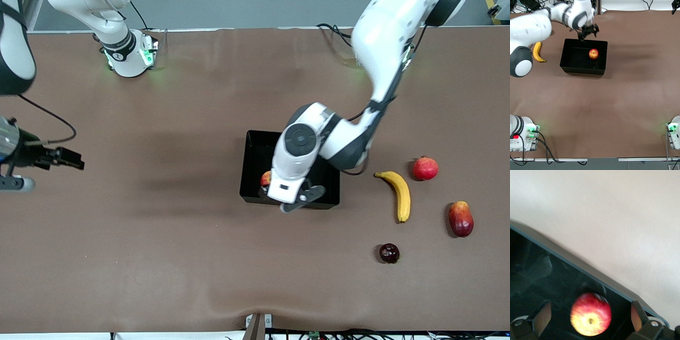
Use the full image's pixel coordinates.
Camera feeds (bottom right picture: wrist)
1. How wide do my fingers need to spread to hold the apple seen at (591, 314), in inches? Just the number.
2.9
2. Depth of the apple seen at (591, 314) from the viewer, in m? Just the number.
0.235
